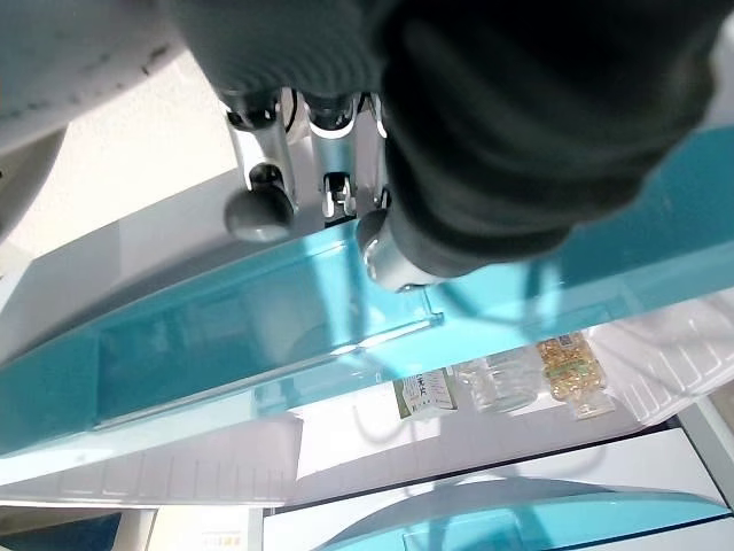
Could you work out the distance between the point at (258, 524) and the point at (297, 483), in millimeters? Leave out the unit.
59
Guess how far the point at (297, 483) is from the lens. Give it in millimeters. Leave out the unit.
402
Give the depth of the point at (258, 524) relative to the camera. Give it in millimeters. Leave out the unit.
395
